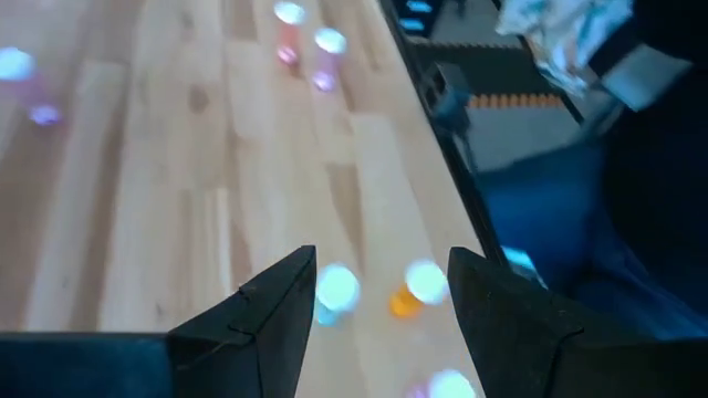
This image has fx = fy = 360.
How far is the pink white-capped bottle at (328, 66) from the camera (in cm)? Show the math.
Physical span ≈ 6.8 cm
Edges: (327, 91), (330, 29)
Span in pixels = sqrt((330 - 327)^2 + (91 - 29)^2) = 62 px
Distance from the camera = focal length * physical span / span in pixels = 360 * 6.8 / 62 = 39.5 cm
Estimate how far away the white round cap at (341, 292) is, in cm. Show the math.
Physical span ≈ 3.0 cm
Edges: (322, 273), (355, 306)
Span in pixels = sqrt((355 - 322)^2 + (306 - 273)^2) = 47 px
Distance from the camera = focal length * physical span / span in pixels = 360 * 3.0 / 47 = 23.0 cm
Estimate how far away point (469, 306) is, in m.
0.091
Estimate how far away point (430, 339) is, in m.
0.310
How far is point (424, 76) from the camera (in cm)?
45.8
